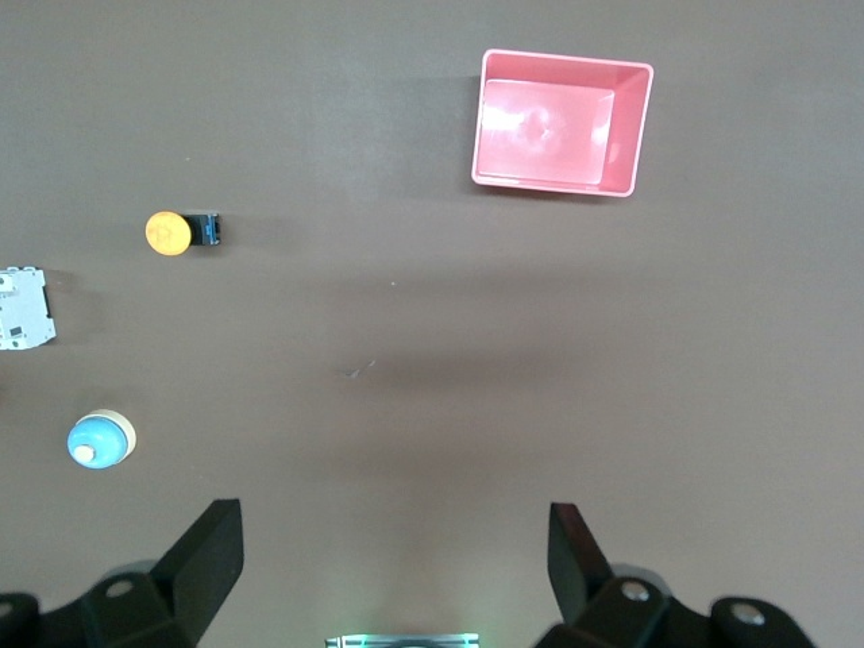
The end effector points straight at the yellow button after shifting 22.4 centimetres left and 10.7 centimetres up.
Along the tool axis, the yellow button sits beyond the tool tip by 31.6 centimetres.
